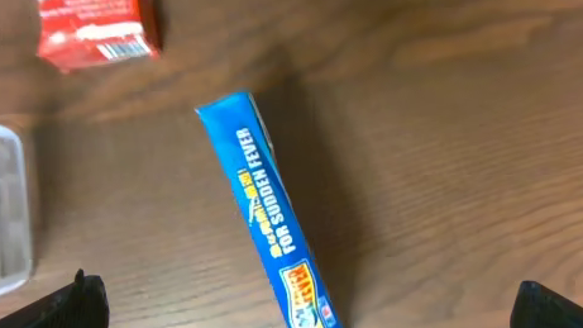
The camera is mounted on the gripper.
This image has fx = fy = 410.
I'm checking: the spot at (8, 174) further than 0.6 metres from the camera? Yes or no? no
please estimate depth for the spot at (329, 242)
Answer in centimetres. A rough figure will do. It's about 28 centimetres away.
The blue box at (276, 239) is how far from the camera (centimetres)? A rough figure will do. The blue box at (276, 239) sits about 18 centimetres away.
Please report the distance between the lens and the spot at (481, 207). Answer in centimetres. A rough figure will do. Around 28 centimetres.
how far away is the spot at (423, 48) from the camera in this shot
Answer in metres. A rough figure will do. The depth is 0.29 metres.
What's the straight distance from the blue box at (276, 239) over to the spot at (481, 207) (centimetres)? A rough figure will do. roughly 17 centimetres
